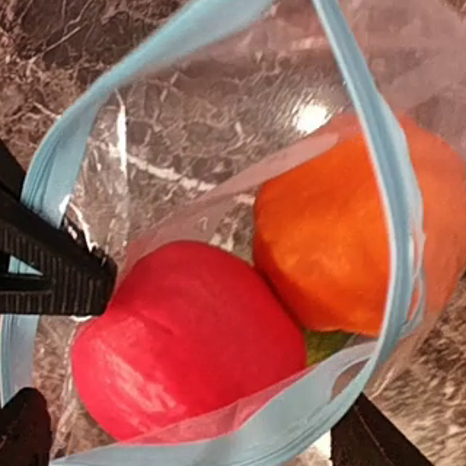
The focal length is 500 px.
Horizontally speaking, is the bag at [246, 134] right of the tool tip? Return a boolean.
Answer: True
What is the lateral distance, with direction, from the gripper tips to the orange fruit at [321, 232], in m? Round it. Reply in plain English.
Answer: Probably 0.04 meters right.
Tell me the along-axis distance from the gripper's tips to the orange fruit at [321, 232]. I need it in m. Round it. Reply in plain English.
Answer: Roughly 0.06 meters.
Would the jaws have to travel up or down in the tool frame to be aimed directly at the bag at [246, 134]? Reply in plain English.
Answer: It's down in the gripper's frame.
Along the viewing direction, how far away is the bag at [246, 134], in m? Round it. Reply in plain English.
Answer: Approximately 0.29 meters.
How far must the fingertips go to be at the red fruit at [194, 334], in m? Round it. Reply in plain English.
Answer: The red fruit at [194, 334] is 0.04 meters away.
